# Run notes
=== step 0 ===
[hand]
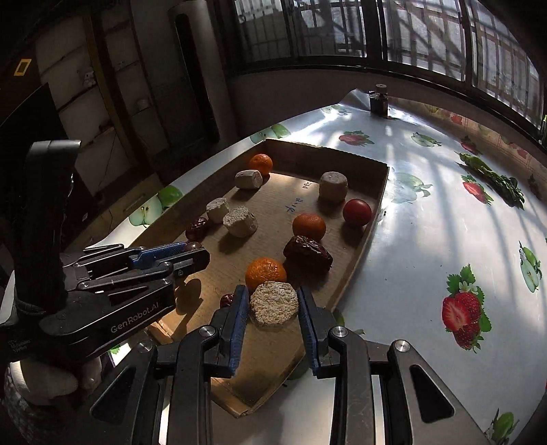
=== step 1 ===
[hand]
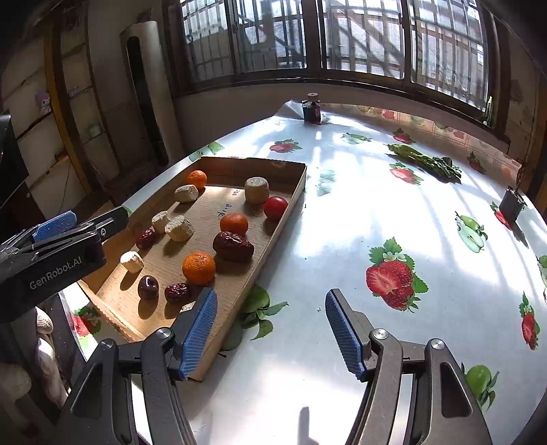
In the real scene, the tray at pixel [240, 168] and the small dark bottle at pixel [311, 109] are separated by 39.5 cm, point to point.
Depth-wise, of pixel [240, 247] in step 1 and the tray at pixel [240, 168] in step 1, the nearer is pixel [240, 247] in step 1.
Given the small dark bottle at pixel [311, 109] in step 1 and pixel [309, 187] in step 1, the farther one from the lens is the small dark bottle at pixel [311, 109] in step 1.
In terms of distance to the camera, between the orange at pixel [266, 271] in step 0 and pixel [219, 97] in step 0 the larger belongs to pixel [219, 97] in step 0.
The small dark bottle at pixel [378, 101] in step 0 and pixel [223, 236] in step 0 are 56.3 cm apart.
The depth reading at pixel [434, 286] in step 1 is 16.9 cm.
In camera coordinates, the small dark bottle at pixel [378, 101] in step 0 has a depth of 44.2 cm.
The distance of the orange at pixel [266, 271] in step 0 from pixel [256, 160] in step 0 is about 18.2 cm.
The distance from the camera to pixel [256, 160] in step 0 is 28.3 cm.
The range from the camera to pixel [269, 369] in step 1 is 14.1 cm.
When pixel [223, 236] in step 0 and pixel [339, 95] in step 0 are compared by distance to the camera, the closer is pixel [223, 236] in step 0.
